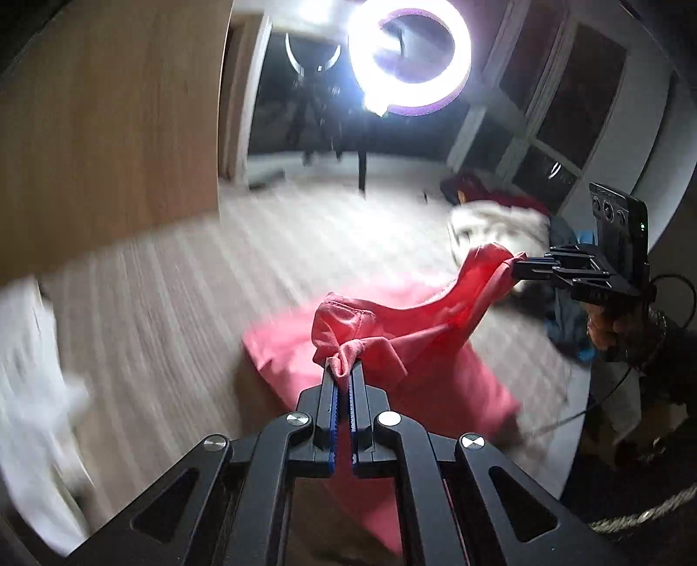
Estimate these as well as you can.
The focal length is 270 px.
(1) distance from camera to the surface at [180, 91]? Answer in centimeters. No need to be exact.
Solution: 20 cm
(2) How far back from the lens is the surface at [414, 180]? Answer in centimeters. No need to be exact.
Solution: 69 cm
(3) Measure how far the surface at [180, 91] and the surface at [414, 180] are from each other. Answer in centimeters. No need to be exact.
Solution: 63 cm
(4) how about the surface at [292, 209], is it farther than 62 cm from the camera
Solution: no
